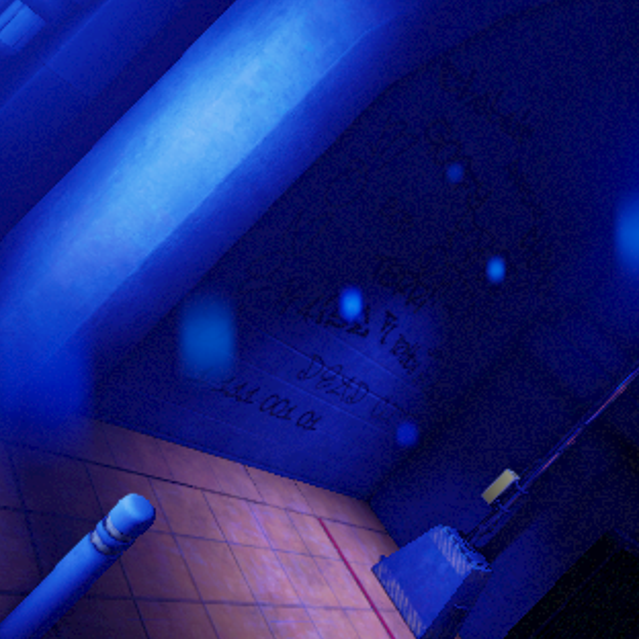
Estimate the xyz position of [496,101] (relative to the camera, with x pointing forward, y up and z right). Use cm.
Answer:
(665, 234, 191)

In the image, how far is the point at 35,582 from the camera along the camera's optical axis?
4.68 meters

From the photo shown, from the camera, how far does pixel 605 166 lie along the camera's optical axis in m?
8.27

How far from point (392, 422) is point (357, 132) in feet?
15.5

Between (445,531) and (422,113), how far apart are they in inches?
204

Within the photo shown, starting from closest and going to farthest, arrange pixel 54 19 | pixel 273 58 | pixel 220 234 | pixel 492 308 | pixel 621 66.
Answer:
pixel 273 58 → pixel 220 234 → pixel 54 19 → pixel 621 66 → pixel 492 308

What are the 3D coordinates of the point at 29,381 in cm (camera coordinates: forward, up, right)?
(575, -47, -222)

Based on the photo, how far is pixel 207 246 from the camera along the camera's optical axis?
5.72 m

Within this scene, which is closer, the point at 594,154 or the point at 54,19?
the point at 54,19

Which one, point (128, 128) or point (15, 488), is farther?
point (128, 128)

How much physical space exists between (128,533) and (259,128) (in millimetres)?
3084

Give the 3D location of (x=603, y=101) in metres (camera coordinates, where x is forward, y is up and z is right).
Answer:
(7.45, 2.70, 3.51)

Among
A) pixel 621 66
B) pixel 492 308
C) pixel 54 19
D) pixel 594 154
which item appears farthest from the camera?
pixel 492 308

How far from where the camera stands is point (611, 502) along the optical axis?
832 cm

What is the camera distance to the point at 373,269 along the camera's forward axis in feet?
24.1

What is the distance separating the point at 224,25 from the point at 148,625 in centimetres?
474

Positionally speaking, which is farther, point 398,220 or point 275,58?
point 398,220

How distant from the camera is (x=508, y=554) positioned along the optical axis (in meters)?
8.89

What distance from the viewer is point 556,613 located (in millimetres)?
3991

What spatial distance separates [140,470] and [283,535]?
1896 mm

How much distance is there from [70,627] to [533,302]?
23.4 ft

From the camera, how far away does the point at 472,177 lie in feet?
23.5

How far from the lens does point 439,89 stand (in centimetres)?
621
